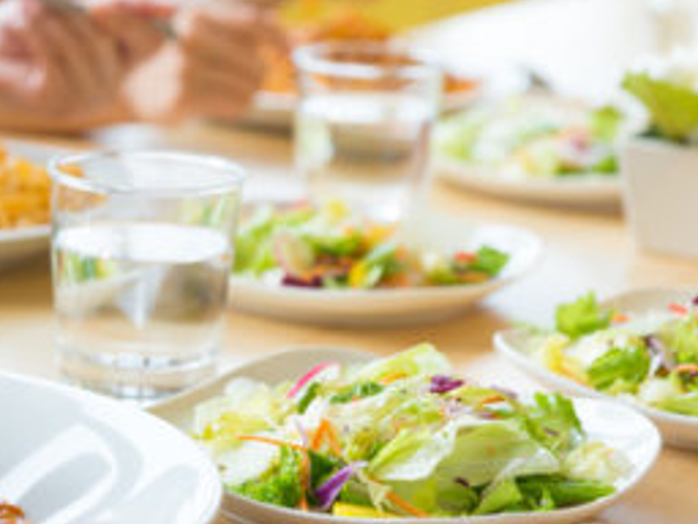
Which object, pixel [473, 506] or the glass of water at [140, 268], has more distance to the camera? the glass of water at [140, 268]
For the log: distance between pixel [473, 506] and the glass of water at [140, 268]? 17 centimeters
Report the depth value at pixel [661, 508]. 74 centimeters
